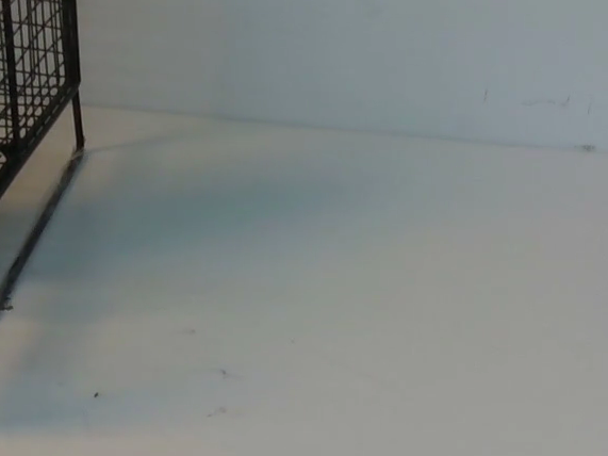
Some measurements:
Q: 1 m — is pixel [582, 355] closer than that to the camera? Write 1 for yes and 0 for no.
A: 1
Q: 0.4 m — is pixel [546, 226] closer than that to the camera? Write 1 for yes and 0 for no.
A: 0
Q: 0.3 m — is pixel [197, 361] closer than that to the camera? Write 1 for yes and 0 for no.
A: 0
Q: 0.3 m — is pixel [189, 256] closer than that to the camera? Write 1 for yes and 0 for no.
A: 0
